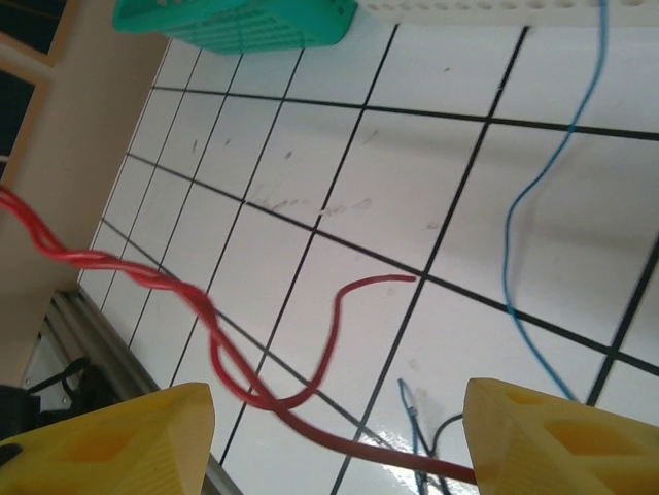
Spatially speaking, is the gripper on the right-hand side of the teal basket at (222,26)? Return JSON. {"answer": true}
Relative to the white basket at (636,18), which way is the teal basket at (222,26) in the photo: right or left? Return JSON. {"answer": "left"}
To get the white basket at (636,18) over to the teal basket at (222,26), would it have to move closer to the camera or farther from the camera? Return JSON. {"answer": "farther"}
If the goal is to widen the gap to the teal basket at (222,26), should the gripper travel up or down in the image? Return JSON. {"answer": "down"}
